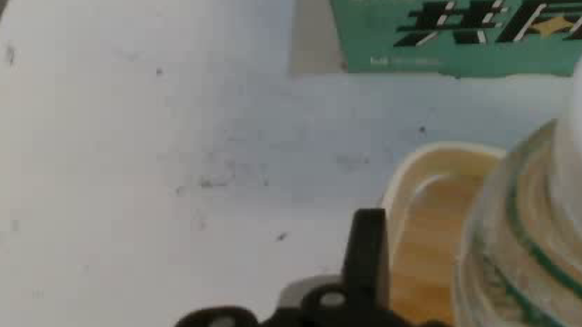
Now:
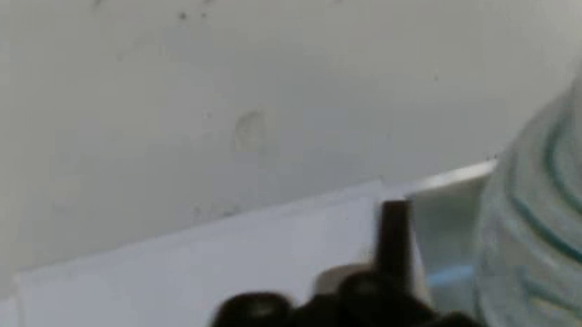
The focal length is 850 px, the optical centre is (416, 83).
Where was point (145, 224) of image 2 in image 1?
out of view
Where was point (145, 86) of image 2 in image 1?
out of view
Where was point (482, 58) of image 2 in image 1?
out of view
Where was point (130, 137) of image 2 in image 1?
out of view
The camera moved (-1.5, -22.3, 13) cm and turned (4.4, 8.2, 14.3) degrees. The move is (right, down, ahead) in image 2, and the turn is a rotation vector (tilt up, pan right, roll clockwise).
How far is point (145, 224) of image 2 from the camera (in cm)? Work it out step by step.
Same point in image 1: out of view, so can't triangulate
Depth by eye ≈ 31.4 cm
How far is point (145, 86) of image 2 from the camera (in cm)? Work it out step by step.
Same point in image 1: out of view, so can't triangulate
Depth by eye ≈ 34.5 cm
